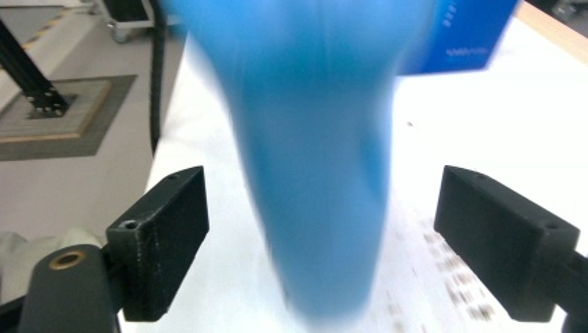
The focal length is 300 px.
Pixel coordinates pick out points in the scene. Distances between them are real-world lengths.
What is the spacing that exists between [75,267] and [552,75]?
45.8 cm

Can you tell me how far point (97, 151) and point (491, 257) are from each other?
1.540 meters

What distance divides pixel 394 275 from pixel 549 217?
151 millimetres

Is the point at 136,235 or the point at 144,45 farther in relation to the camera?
the point at 144,45

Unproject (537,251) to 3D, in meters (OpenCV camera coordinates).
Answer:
(0.053, 0.019, 0.065)

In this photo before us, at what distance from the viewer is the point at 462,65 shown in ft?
1.169

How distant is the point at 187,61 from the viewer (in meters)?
0.406

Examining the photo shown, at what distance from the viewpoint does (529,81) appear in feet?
1.107

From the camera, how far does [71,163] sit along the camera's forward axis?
1281 mm

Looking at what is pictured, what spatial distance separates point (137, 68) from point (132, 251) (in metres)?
2.019

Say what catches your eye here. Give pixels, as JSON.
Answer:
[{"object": "blurred bottle", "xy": [312, 139]}]

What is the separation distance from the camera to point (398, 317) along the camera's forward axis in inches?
7.41

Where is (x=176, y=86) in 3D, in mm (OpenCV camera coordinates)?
(-143, -97, 368)

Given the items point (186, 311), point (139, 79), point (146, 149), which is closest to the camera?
point (186, 311)

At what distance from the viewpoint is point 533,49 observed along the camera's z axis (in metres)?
0.378

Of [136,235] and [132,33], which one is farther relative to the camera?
[132,33]

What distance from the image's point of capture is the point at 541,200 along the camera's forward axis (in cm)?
23.7

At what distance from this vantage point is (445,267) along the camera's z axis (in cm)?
20.7
